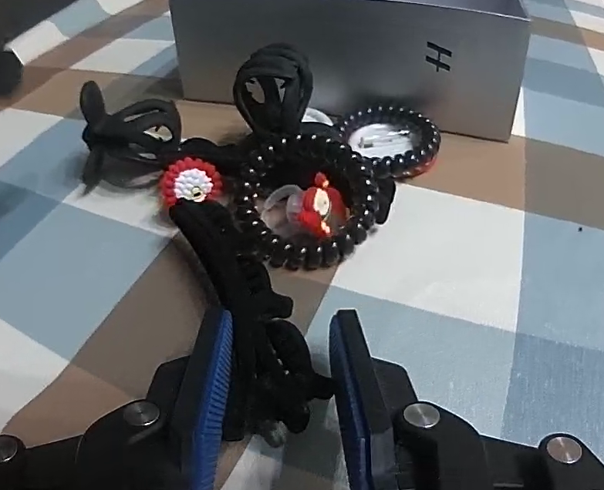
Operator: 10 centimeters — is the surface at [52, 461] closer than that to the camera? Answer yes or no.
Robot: Yes.
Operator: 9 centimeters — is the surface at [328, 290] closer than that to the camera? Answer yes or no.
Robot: No.
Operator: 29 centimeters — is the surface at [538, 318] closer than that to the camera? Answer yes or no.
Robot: Yes.
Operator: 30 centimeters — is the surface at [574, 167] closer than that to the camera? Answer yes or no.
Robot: Yes.
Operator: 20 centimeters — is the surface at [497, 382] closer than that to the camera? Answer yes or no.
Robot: Yes.
